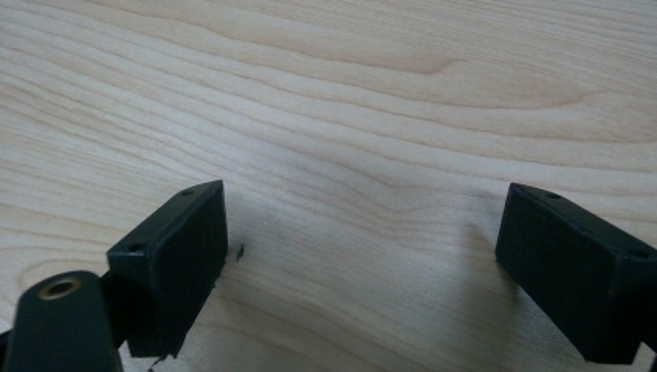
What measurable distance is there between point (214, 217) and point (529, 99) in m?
0.12

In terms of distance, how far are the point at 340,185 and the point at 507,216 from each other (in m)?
0.05

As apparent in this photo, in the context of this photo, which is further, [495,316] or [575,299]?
[495,316]

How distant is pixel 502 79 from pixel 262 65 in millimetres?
97

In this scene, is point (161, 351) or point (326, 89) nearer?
point (161, 351)

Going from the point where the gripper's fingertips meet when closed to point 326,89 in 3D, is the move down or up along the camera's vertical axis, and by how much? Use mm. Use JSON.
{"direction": "up", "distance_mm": 44}

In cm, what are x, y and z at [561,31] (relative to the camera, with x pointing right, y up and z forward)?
(10.2, 6.7, 14.6)

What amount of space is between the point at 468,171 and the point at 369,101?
4.5 centimetres

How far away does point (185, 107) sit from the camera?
0.13 metres

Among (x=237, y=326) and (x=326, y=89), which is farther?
(x=326, y=89)

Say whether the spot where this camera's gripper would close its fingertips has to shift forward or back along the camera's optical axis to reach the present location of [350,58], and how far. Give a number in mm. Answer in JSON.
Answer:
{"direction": "forward", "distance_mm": 27}

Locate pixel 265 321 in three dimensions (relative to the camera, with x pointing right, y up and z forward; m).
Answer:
(-0.018, -0.038, 0.095)

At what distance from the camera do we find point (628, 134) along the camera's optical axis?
122 mm

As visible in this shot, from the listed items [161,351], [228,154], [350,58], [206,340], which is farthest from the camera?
[350,58]

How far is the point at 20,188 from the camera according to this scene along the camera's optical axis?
113mm

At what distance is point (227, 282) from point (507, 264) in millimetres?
82

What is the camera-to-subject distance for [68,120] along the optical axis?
126 millimetres

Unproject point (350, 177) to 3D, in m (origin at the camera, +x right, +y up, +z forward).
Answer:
(0.008, 0.003, 0.115)

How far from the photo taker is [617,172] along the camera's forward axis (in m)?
0.12

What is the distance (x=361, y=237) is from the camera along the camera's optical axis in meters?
0.10

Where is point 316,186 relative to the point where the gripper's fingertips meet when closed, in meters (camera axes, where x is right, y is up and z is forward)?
(-0.013, 0.006, 0.001)

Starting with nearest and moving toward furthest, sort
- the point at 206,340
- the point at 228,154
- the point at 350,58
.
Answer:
1. the point at 206,340
2. the point at 228,154
3. the point at 350,58

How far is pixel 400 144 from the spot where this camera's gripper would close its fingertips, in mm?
28

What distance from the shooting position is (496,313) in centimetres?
9.6

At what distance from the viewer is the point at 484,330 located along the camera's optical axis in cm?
9.4

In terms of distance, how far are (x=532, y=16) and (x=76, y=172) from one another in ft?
0.64

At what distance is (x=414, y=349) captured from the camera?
3.61 inches
